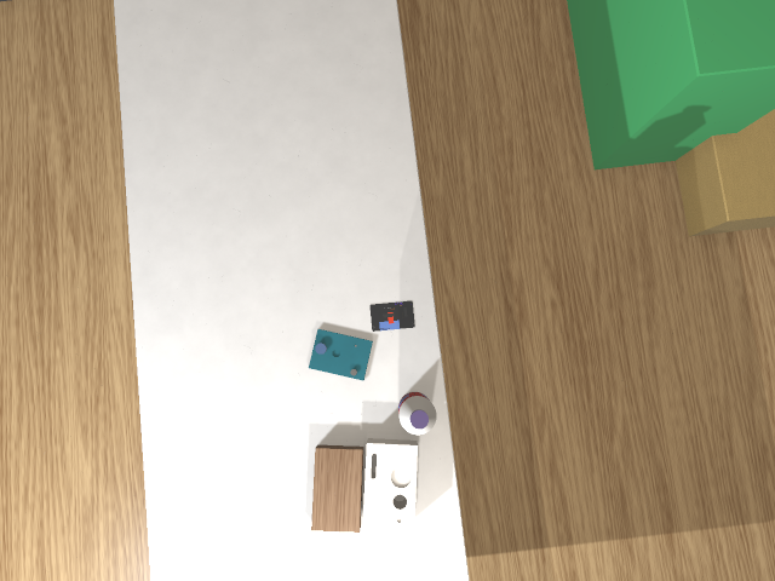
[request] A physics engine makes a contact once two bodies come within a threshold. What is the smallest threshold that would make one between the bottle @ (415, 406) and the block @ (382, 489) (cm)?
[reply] 2.9
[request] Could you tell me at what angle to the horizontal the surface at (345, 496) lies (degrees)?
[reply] 0
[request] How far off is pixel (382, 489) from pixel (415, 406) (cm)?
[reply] 19.9
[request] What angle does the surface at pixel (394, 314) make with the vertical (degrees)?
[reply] 90
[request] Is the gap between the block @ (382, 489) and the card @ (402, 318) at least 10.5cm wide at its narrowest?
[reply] Yes
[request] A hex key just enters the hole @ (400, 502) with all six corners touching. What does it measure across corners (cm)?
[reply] 2.6
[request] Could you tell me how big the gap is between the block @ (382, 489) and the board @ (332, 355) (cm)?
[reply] 11.1
